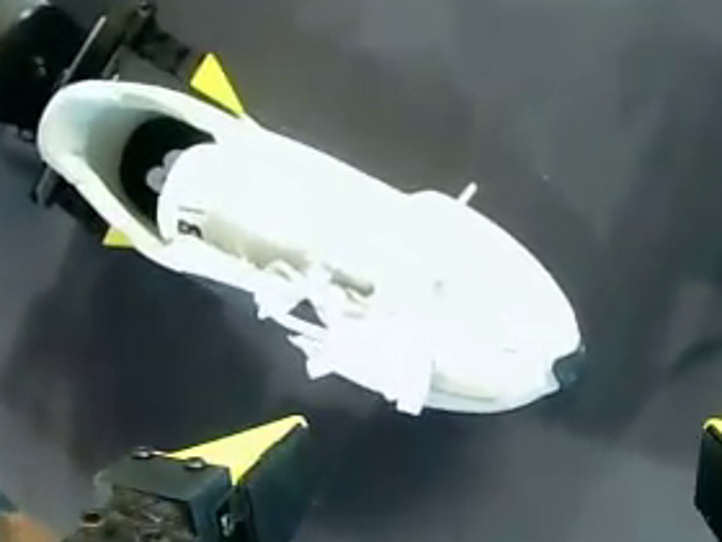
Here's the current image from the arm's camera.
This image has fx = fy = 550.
Query: Could you estimate how far point (421, 318) is from the camera? Roughly is fine.
Result: About 24 centimeters.
Query: Could you estimate how far point (439, 104) is from the camera? Roughly is fine.
Result: About 30 centimeters.
Query: Could you estimate how far point (607, 117) is from the camera? Roughly is fine.
Result: About 28 centimeters.
Query: Could you estimate how far point (498, 378) is from the camera? Roughly is fine.
Result: About 24 centimeters.
Query: Could you estimate how far point (411, 512) is from the camera? Roughly is fine.
Result: About 32 centimeters.
Query: Could you estimate how far point (349, 73) is from the camera? Roughly is fine.
Result: About 31 centimeters.
Query: What is the distance between the camera and point (581, 42)? Roughly is fine.
Result: About 28 centimeters.
Query: Please estimate how far point (581, 42) lies from point (607, 117). Roughly is fine.
Result: About 5 centimeters.
